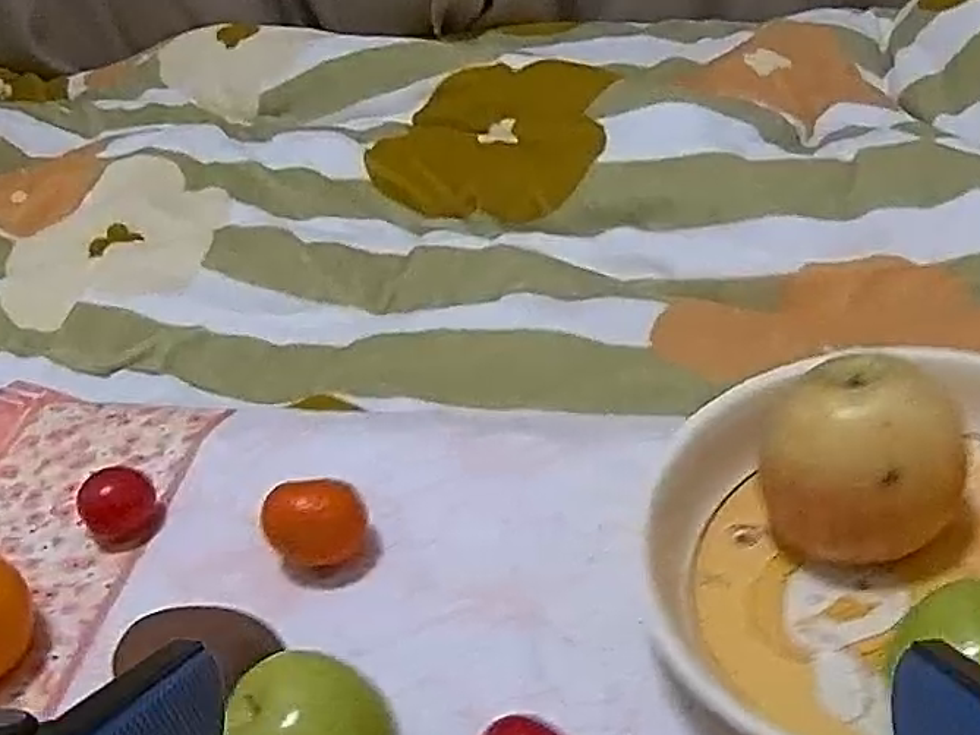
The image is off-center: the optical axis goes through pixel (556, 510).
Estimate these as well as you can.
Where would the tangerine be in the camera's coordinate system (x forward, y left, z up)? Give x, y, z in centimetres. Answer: (38.6, 8.2, -4.4)
